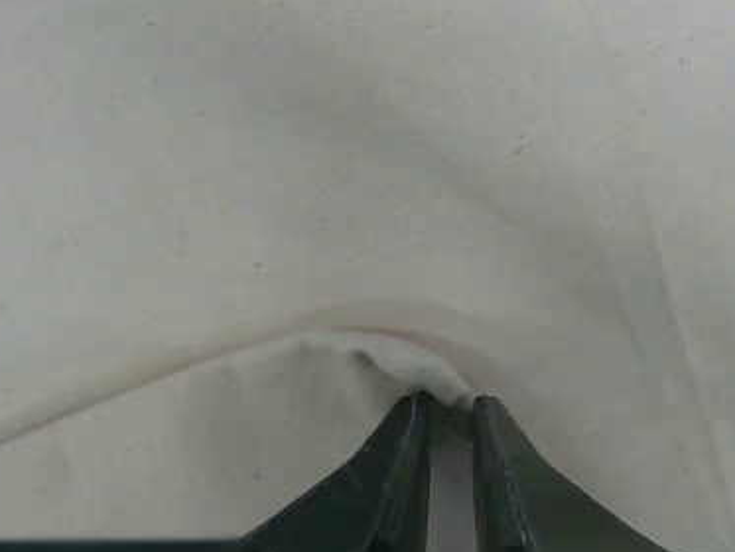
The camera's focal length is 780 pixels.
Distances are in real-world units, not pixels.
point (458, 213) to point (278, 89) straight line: 40 mm
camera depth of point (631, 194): 139 mm
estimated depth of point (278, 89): 146 mm
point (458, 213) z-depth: 144 mm
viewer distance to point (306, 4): 144 mm
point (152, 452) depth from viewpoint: 158 mm
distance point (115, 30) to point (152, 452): 80 mm
